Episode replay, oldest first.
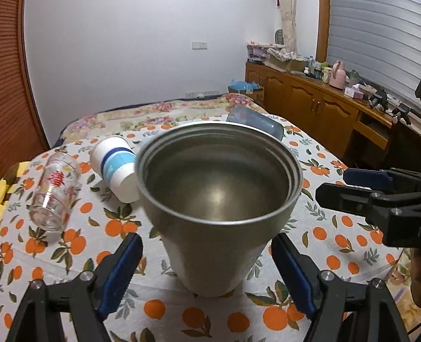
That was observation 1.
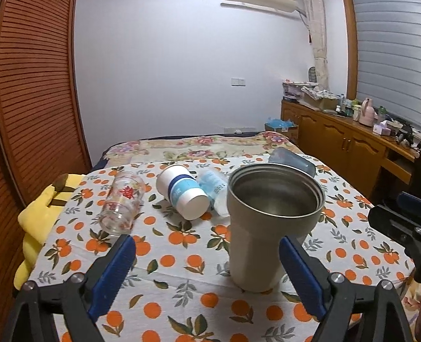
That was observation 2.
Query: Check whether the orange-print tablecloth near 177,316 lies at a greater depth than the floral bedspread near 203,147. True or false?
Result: False.
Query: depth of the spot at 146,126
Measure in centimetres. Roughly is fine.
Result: 215 cm.
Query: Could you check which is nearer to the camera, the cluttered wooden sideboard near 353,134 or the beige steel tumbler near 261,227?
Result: The beige steel tumbler.
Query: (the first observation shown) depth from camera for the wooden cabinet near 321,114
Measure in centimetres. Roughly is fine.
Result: 133 cm.
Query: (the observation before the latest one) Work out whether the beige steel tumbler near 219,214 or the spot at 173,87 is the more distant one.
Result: The spot at 173,87.
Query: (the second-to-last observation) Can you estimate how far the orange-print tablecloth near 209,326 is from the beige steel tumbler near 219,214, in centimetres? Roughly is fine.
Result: 10 cm.
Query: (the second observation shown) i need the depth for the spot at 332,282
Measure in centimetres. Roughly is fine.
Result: 6 cm.
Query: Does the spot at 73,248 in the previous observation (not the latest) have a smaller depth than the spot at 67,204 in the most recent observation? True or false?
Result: True.
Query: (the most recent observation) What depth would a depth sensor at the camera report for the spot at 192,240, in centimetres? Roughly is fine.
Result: 28 cm.
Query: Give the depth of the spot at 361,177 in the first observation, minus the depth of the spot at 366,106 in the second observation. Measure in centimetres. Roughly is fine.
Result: -101 cm.
